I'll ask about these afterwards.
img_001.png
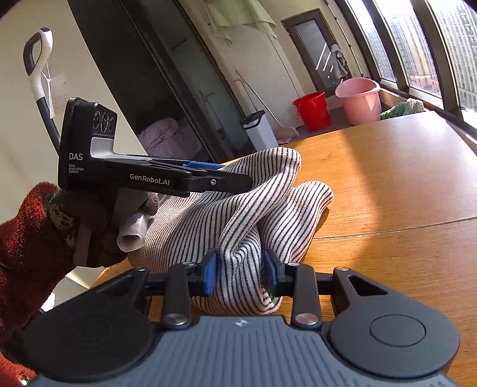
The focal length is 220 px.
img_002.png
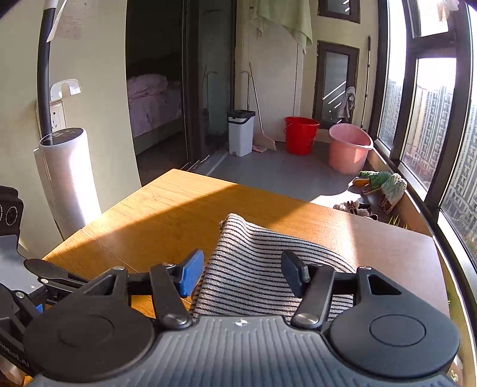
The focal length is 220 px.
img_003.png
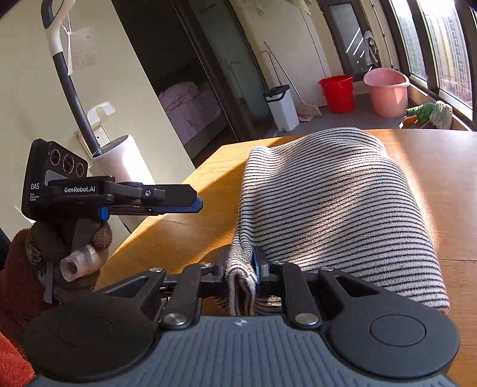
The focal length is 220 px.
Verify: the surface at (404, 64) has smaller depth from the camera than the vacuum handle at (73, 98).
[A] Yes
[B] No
[B]
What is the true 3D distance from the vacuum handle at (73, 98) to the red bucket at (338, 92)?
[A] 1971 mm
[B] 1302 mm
[A]
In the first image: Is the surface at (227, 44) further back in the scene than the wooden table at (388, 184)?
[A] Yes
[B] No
[A]
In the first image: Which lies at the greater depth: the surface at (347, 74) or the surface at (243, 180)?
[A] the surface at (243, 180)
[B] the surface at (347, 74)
[B]
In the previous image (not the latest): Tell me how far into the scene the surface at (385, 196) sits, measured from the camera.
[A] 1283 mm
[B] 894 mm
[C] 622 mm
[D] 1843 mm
[A]
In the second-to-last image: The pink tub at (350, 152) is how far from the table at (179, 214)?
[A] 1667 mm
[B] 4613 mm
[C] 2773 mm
[A]
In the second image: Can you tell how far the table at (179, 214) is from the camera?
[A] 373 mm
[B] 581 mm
[A]
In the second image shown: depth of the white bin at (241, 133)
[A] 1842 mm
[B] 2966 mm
[A]
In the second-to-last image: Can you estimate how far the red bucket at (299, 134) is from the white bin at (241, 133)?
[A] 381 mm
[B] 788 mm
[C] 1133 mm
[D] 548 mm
[D]
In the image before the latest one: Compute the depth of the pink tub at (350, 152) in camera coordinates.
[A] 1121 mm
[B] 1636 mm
[B]
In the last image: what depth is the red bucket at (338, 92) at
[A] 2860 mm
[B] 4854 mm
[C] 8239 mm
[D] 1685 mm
[D]
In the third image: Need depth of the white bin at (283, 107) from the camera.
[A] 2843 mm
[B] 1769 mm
[B]
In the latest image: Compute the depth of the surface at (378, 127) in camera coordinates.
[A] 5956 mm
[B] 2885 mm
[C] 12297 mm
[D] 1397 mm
[D]
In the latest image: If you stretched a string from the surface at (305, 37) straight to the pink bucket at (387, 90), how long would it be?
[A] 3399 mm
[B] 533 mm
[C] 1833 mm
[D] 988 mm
[D]
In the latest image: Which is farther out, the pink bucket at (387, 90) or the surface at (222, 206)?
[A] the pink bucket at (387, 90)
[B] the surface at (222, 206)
[A]
